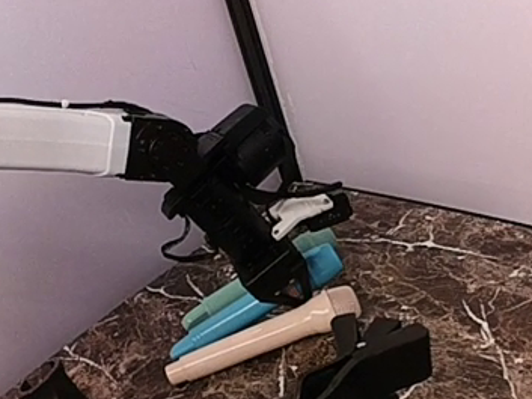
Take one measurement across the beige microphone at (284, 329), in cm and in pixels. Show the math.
Actual span ≈ 23.2 cm
Endpoints: (171, 382), (356, 297)
Span in pixels = √((356 - 171)² + (382 - 297)²) = 204 px
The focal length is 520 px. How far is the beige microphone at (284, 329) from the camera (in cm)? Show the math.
Distance from the camera = focal length × actual span / span in pixels = 520 × 23.2 / 204 = 59.1 cm
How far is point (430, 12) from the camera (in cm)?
60.8
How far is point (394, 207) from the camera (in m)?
0.792
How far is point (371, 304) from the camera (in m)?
0.615
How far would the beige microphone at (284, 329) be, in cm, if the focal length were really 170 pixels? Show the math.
Distance from the camera = focal length × actual span / span in pixels = 170 × 23.2 / 204 = 19.3 cm
